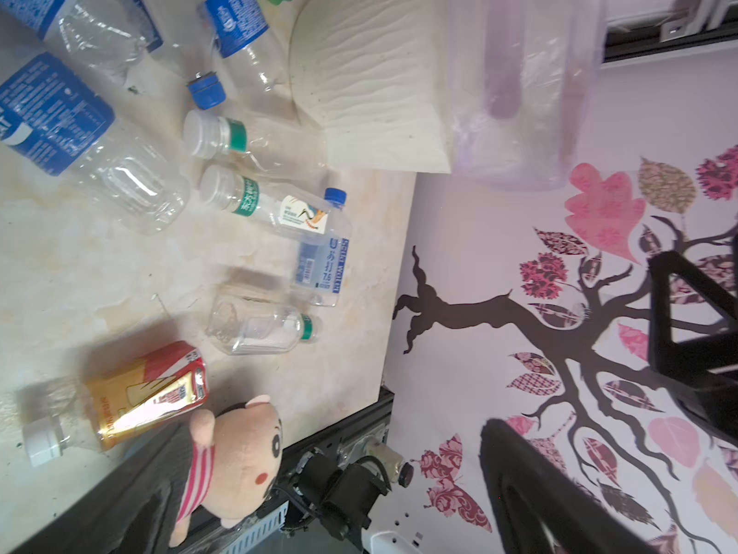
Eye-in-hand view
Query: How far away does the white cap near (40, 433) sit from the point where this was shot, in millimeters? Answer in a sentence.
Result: In this image, the depth of the white cap near (40, 433) is roughly 232 mm.
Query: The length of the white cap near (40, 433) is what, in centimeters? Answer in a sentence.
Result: At its longest, the white cap near (40, 433) measures roughly 3.0 cm.
